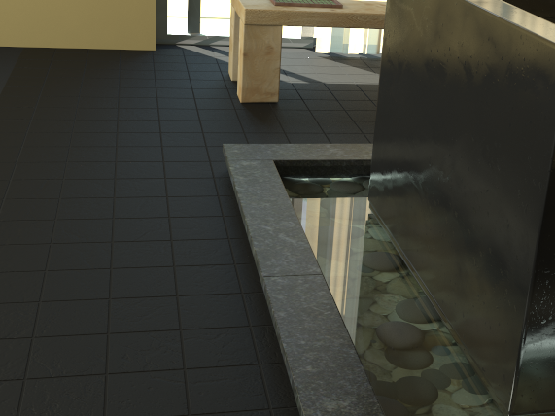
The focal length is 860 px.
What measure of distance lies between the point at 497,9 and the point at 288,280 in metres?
0.78

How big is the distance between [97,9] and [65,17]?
16cm

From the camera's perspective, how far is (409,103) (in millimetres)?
2177

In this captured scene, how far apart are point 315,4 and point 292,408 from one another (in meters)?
2.28

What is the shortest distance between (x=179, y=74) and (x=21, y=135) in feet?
3.53

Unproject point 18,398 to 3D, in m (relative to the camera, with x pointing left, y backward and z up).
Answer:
(0.49, -1.71, -0.36)

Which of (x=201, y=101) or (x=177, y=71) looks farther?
(x=177, y=71)

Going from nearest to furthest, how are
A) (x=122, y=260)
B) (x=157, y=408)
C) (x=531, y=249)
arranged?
(x=531, y=249) → (x=157, y=408) → (x=122, y=260)

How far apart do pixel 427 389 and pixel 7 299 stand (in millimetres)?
981

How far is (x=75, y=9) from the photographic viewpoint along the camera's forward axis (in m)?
4.30

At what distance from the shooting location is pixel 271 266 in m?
2.08

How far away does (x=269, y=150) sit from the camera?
286cm

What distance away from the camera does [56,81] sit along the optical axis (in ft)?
12.5

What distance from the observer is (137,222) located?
8.13 ft

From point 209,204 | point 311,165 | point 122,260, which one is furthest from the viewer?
point 311,165

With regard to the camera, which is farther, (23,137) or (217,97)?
(217,97)

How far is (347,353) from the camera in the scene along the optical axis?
1.75 m

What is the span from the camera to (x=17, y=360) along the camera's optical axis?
1828 millimetres

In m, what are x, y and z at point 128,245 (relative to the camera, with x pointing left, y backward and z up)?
(0.39, -2.34, -0.10)

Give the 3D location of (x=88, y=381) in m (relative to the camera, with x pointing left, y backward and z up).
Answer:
(0.37, -1.77, -0.34)

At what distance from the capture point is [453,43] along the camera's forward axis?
186 centimetres

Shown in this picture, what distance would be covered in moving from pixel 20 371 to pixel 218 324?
1.41 ft

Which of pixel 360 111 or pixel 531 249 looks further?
pixel 360 111
